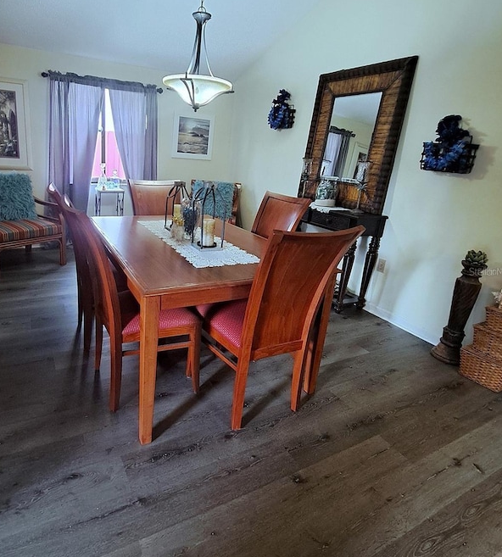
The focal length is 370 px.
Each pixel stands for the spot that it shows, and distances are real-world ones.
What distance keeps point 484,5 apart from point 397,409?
8.71 feet

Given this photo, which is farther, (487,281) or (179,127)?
(179,127)

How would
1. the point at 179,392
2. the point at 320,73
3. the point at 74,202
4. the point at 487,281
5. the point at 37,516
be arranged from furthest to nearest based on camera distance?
the point at 74,202 > the point at 320,73 > the point at 487,281 > the point at 179,392 > the point at 37,516

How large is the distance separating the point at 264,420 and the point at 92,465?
809 millimetres

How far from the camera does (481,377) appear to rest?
2423 millimetres

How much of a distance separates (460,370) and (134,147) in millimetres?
4146

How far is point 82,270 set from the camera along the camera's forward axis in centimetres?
210

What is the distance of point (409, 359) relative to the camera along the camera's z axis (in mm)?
2646

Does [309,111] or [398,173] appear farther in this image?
[309,111]

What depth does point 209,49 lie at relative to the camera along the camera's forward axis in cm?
406

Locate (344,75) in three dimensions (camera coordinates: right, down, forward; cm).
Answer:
(85, -185, 335)

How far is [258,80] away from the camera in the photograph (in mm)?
4524

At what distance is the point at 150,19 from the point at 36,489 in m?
3.84

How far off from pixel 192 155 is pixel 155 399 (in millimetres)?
3830

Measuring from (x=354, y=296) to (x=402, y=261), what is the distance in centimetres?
61

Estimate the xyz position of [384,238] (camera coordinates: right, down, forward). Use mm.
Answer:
(1166, -351, 3253)

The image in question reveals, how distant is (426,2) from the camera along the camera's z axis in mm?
2723

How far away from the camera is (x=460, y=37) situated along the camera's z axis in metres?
2.57

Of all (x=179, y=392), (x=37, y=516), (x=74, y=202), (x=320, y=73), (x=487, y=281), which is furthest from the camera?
(x=74, y=202)

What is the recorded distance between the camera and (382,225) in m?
3.20

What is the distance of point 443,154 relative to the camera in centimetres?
260

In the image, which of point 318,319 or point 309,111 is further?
point 309,111

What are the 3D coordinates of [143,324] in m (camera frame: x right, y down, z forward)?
(-0.43, 0.18, 1.49)
